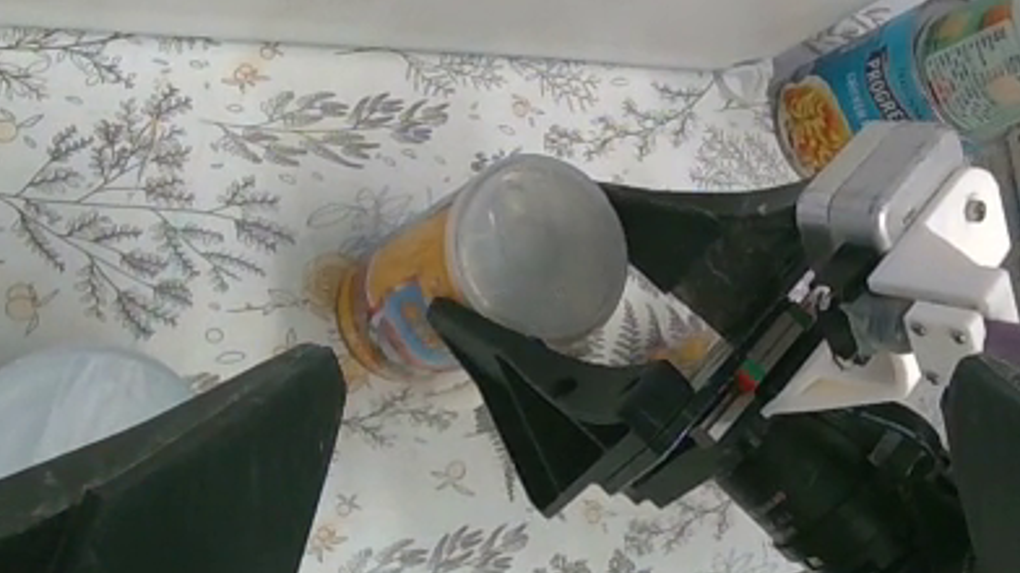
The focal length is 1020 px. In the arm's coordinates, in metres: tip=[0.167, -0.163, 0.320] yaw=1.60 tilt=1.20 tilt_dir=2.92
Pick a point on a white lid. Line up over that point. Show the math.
White lid: pixel (537, 246)
Spot straight below the gripper: (224, 458)
Gap right in the picture ≈ 0.068 m
Gap up in the picture ≈ 0.067 m
Picture right, in the arm's axes = (cos(yaw), sin(yaw)) = (cos(1.60), sin(1.60)) = (-0.029, 1.000)
Picture up, in the arm's axes = (-sin(yaw), cos(yaw)) = (-1.000, -0.029)
Move = gap right · picture right + gap up · picture up = 0.068 · (-0.029, 1.000) + 0.067 · (-1.000, -0.029) = (-0.069, 0.066) m
New position = tip + move = (0.167, -0.163) + (-0.069, 0.066) = (0.098, -0.097) m
Length of the move = √((-0.069)² + 0.066²) = 0.095 m
Lined up before the move (within 0.02 m)? 0.095 ≥ 0.02, so no
